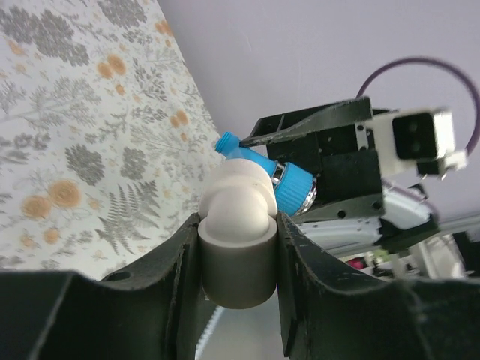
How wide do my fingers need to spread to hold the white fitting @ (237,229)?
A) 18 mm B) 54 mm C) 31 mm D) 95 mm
C) 31 mm
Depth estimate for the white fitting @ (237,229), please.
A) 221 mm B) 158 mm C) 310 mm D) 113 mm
D) 113 mm
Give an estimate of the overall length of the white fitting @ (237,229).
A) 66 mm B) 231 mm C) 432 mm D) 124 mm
A) 66 mm
